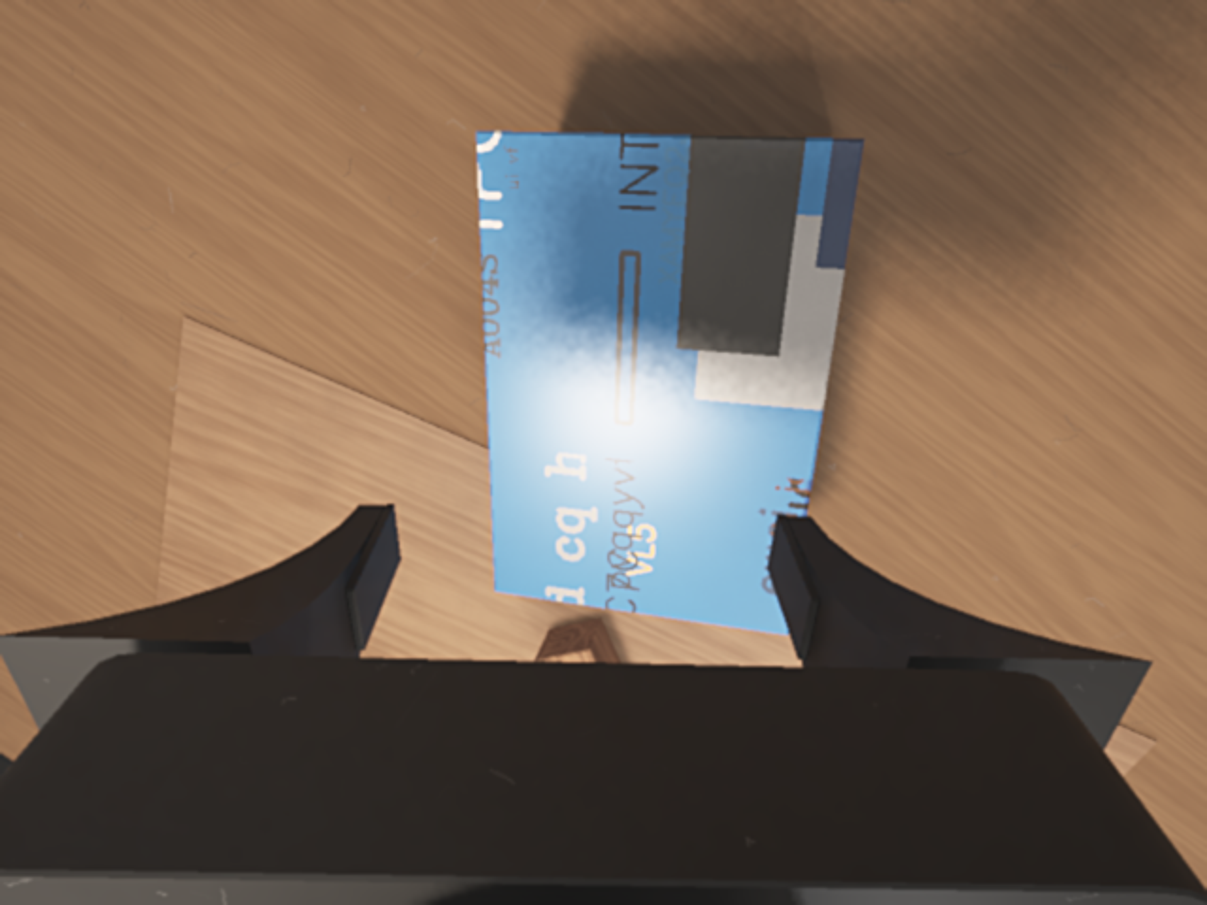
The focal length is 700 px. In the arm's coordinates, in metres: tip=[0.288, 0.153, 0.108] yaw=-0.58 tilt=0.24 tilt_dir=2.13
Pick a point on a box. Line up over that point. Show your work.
Box: pixel (657, 361)
Going straight down, the gripper lands at: (644, 416)
Error right in the image ≈ 0.003 m
Error up in the image ≈ 0.017 m
Image right, in the arm's axes = (cos(yaw), sin(yaw)) = (cos(-0.58), sin(-0.58)) = (0.836, -0.548)
Image up, in the arm's axes = (-sin(yaw), cos(yaw)) = (0.548, 0.836)
Move = error right × image right + error up × image up = 0.003 × (0.836, -0.548) + 0.017 × (0.548, 0.836) = (0.012, 0.013) m
New position = tip + move = (0.288, 0.153) + (0.012, 0.013) = (0.300, 0.166) m
Length of the move = √(0.012² + 0.013²) = 0.018 m
Lined up before the move (within 0.02 m)? 0.018 < 0.02, so yes
